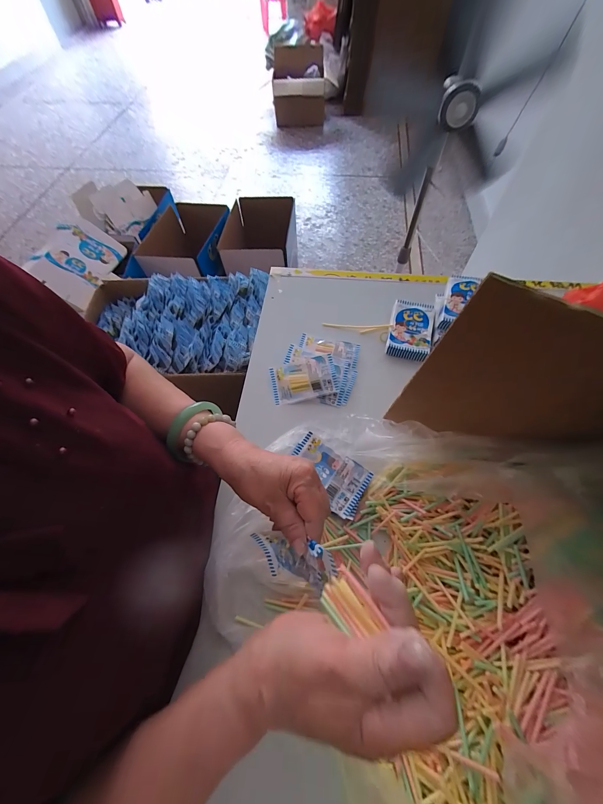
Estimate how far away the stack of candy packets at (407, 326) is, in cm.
51.1
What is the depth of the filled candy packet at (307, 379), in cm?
46.7
